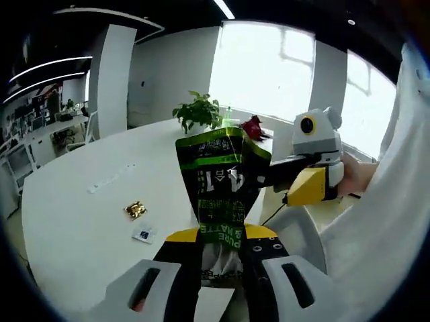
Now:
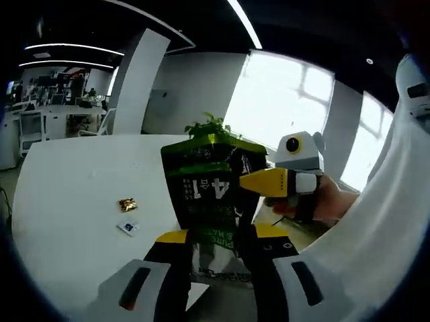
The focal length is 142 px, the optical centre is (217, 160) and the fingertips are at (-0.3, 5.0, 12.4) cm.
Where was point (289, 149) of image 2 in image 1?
[304, 130]
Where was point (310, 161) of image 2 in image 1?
[327, 142]
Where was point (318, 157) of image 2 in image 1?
[335, 137]
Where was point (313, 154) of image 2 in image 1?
[330, 135]
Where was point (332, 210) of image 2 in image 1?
[354, 186]
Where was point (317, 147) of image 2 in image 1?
[332, 125]
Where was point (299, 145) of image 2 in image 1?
[314, 126]
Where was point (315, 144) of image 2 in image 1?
[330, 123]
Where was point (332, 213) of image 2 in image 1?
[354, 188]
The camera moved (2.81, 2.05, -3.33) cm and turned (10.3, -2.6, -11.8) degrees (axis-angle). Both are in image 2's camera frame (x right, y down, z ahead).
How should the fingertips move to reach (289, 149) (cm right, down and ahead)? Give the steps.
Match in image 1: (304, 130)
Lens distortion: too large to triangulate
Estimated depth ≈ 20.0 cm
Right of the camera ≈ 11.2 cm
Down from the camera ≈ -1.8 cm
From the fingertips = (right, down, depth) - fingertips = (11.2, -1.8, 20.0) - (-0.3, 5.0, 12.4) = (11.5, -6.8, 7.6) cm
Between the fingers? no
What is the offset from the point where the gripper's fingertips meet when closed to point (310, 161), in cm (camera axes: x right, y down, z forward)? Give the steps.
Match in image 1: (327, 142)
Lens distortion: too large to triangulate
Estimated depth ≈ 17.5 cm
Right of the camera ≈ 13.4 cm
Down from the camera ≈ 0.1 cm
From the fingertips = (right, down, depth) - fingertips = (13.4, 0.1, 17.5) - (-0.3, 5.0, 12.4) = (13.7, -4.9, 5.1) cm
Between the fingers? no
